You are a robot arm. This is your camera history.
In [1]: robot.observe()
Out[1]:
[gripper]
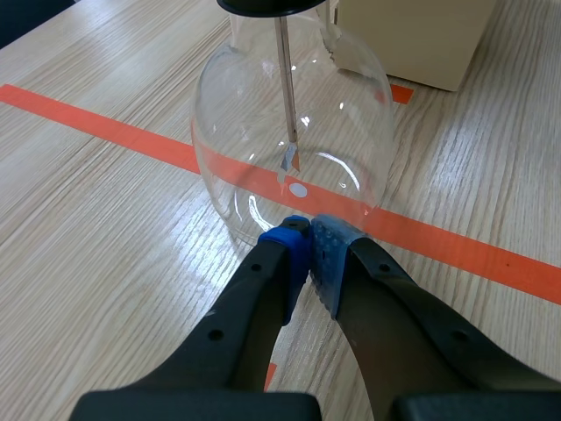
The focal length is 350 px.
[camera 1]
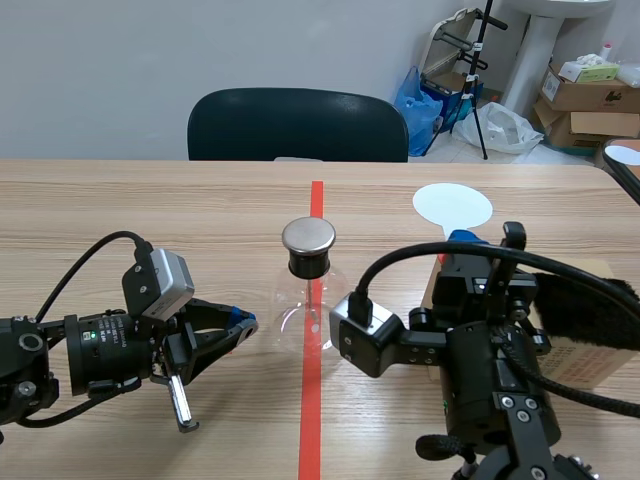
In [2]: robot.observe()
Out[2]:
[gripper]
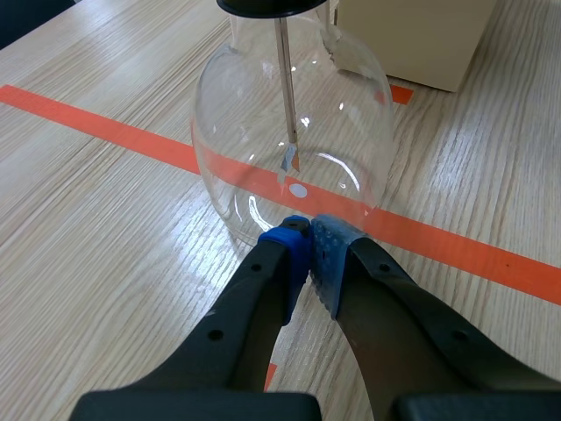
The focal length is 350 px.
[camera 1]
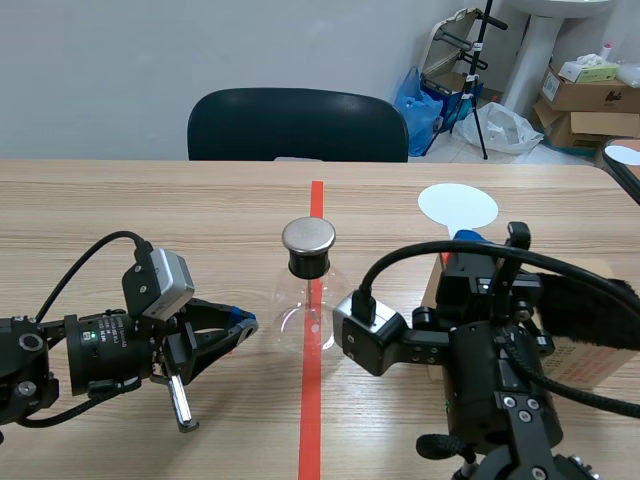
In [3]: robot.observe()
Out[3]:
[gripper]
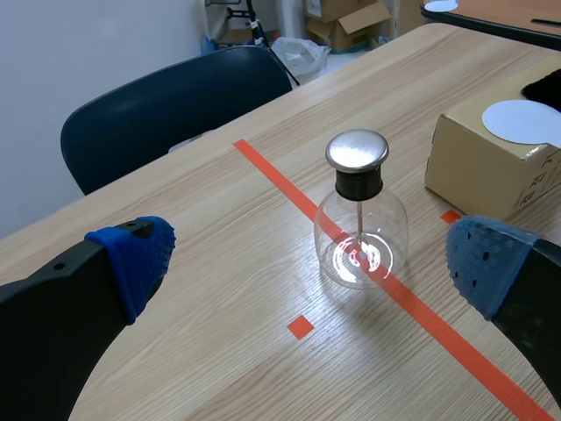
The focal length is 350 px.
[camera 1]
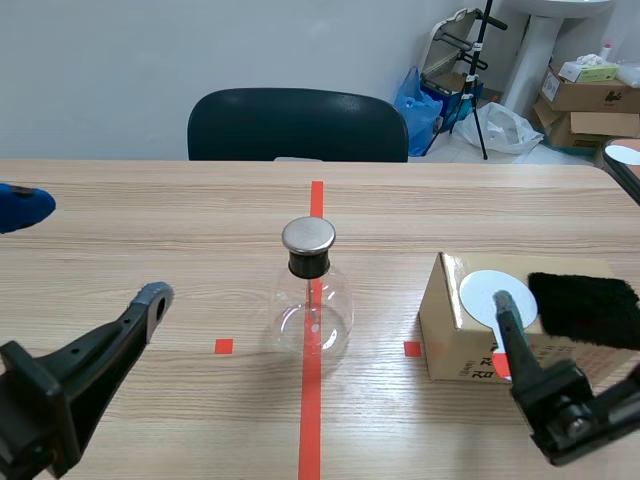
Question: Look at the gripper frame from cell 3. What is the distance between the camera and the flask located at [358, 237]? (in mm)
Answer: 309mm

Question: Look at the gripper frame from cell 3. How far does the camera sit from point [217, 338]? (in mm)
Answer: 349mm

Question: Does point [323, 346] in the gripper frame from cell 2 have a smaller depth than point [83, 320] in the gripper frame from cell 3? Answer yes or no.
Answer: no

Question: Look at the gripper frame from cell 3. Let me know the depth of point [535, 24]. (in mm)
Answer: 632mm

